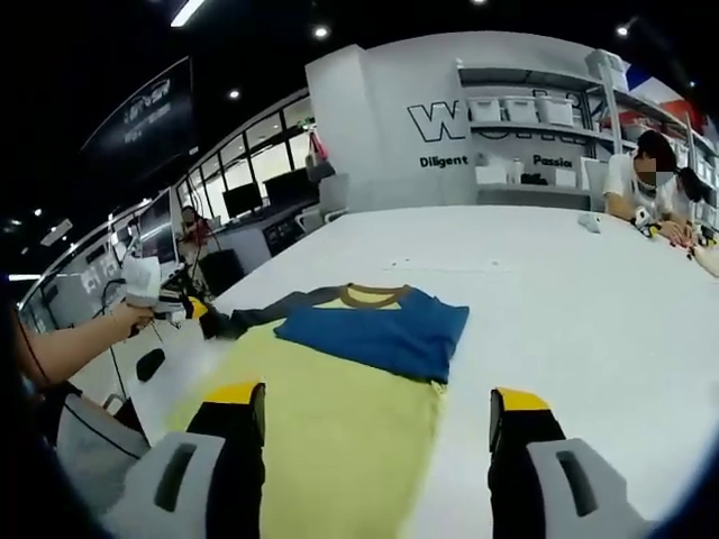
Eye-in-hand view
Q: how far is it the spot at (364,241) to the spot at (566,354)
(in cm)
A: 62.7 cm
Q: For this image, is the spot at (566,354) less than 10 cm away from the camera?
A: No
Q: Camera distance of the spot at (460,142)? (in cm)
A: 210.9 cm
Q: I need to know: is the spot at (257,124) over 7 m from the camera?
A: No
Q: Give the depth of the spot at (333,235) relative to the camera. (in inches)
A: 34.8 in
